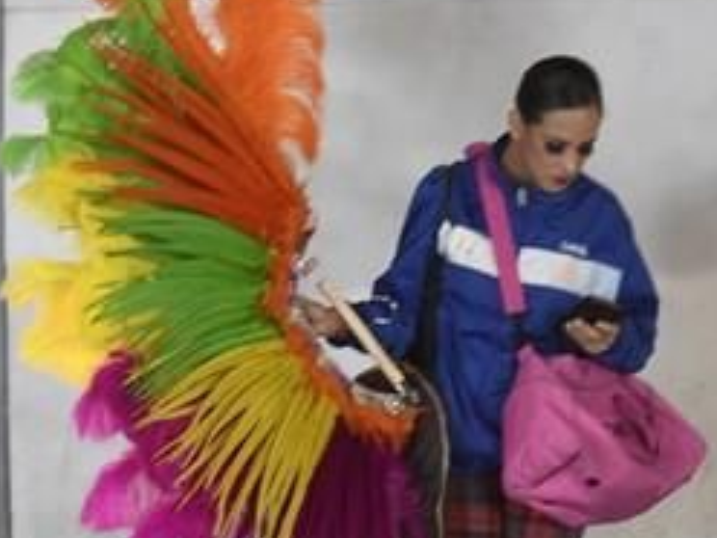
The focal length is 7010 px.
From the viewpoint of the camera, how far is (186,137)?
1412cm

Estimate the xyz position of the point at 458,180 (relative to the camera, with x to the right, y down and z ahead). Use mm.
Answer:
(205, -181, 14429)

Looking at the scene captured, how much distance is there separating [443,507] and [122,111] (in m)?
1.05

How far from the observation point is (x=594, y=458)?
14.1 metres

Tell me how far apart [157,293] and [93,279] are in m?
0.42

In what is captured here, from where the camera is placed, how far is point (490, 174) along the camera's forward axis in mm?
14387

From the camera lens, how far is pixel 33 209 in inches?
601

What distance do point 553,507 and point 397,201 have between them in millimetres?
1894

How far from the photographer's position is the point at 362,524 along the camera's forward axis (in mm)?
14198

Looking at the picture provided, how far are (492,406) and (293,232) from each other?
56 cm

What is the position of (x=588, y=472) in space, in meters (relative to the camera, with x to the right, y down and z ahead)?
(0.46, 0.41, 14.10)

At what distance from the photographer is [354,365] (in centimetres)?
1574

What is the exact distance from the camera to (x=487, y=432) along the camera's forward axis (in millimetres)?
14407

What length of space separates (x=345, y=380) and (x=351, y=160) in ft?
4.93

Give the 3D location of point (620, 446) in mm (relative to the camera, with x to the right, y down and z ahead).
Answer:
(526, 358, 14127)

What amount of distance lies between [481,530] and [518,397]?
452mm

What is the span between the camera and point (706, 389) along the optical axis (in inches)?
628

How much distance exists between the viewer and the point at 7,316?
16.2m
